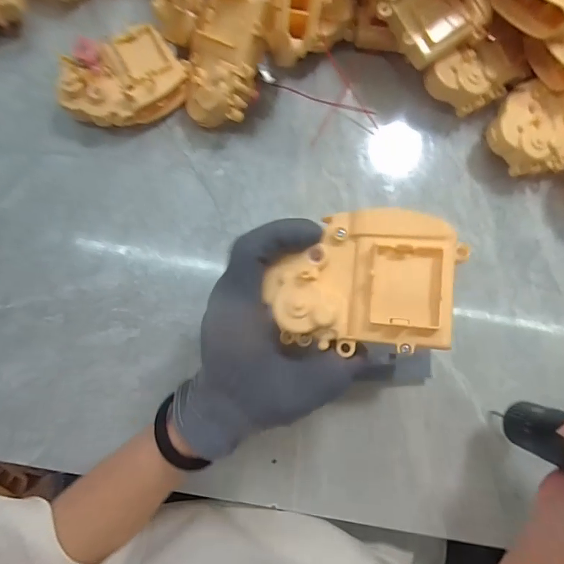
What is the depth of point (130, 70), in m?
0.30
